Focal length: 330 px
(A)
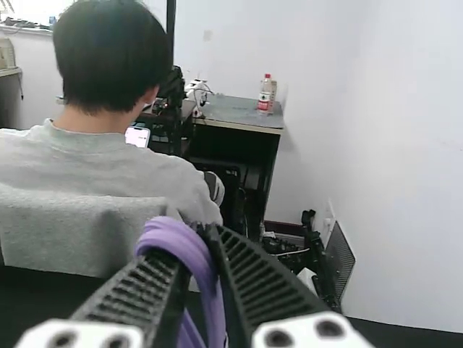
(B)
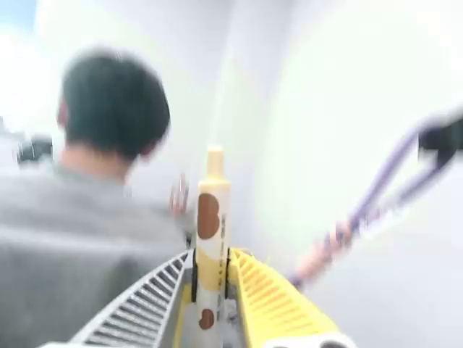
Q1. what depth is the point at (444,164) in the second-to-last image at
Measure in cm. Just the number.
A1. 76.6

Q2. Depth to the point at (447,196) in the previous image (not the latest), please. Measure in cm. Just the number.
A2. 74.2

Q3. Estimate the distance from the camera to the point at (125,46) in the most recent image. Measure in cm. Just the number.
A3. 187.0

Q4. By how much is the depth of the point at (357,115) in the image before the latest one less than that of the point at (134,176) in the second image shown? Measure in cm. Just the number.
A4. 50.3

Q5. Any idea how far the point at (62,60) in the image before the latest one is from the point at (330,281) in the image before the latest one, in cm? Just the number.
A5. 127.3

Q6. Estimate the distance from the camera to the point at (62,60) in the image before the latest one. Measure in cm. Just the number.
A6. 54.6

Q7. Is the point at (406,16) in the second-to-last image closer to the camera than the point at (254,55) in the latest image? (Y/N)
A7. Y.

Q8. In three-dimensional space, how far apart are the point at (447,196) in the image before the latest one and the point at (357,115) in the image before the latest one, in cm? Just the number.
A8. 73.7

